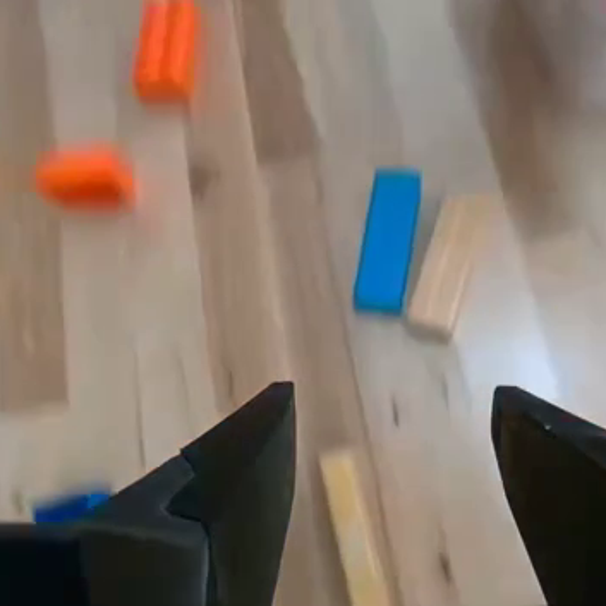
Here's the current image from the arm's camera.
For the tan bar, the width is 23 millimetres.
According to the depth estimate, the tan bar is 292 millimetres from the camera.
